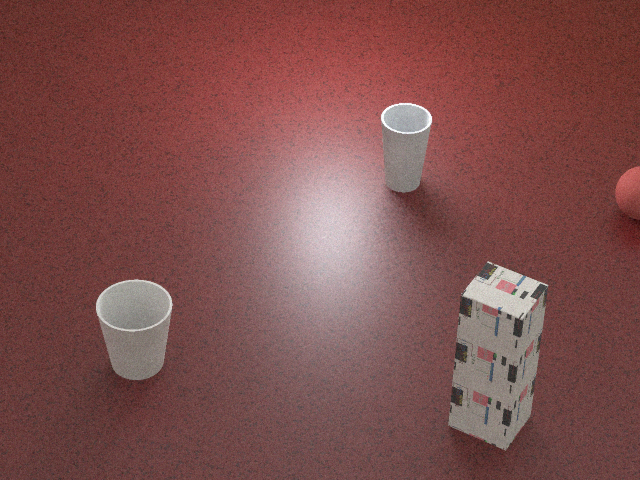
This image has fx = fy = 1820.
### how far away is pixel column 118, row 370 from the cup at column 404, row 144
A) 0.51 m
B) 0.24 m
A

### I want to know how far pixel column 610, row 334 is from the box at column 497, row 354.
A) 0.53 m
B) 0.97 m
C) 0.29 m
C

### Which is farther from the spot the photo was taken from, the box at column 497, row 354 or the cup at column 404, row 144?
A) the box
B) the cup
B

### For this image, determine the depth of pixel column 610, row 334.
A) 2.30 m
B) 4.58 m
C) 3.25 m
A

